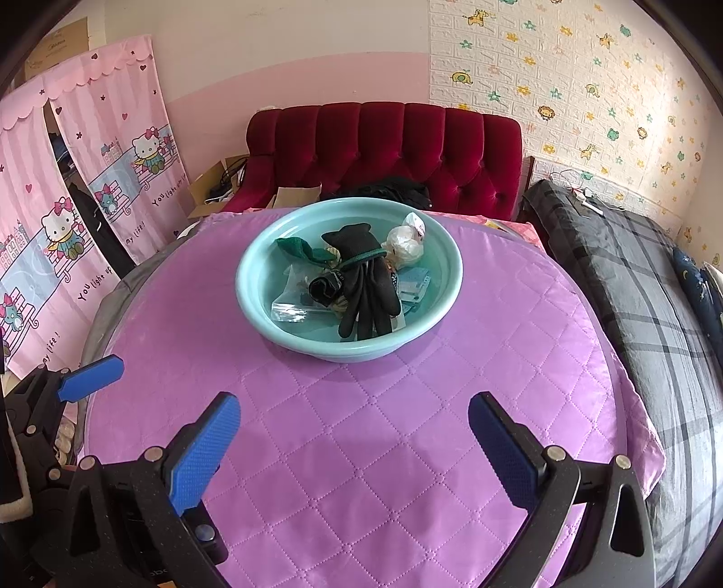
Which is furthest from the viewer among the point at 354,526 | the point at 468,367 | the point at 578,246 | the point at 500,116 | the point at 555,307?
the point at 500,116

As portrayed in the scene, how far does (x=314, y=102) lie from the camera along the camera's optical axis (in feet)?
3.342

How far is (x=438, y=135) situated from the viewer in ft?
3.102

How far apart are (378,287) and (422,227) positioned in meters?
0.110

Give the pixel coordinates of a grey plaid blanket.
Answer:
(633, 281)

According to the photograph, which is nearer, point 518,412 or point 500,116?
point 518,412

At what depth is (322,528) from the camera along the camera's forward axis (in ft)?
0.722

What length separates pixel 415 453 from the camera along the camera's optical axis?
263mm

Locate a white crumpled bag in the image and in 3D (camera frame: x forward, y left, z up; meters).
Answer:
(405, 244), at (0.344, -0.062, 0.088)

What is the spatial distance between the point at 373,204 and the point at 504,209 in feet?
3.257

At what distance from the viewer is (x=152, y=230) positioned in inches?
44.61

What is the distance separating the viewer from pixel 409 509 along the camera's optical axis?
225 millimetres

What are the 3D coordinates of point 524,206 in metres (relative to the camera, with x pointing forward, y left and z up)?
(1.197, -0.887, 0.564)

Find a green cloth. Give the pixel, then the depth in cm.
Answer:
[298,250], 35.1 cm

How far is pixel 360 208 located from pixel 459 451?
360 mm

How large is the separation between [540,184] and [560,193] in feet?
0.397

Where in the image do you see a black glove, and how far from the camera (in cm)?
(368, 290), 32.0 cm

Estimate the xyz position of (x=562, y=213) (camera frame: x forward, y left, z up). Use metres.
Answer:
(0.898, -0.890, 0.431)

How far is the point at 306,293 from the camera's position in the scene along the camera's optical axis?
0.340 metres

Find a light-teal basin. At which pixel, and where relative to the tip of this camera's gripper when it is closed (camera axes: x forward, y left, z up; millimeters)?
(253, 290), offset (187, 124, 65)

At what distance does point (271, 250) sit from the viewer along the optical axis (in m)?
0.372

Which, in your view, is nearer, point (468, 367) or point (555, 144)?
point (468, 367)

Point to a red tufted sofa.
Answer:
[389, 149]
